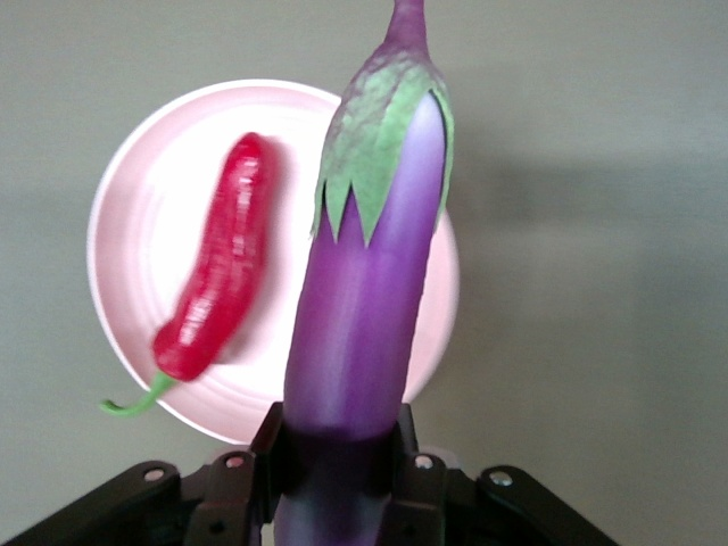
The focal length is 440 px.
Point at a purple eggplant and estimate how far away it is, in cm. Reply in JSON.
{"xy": [388, 147], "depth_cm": 10.6}
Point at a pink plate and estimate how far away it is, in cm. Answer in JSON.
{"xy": [160, 179], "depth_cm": 24.3}
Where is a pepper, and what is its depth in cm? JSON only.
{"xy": [223, 283], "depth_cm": 22.4}
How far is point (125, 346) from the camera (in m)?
0.25
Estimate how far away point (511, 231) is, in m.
0.24
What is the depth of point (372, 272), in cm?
11.3
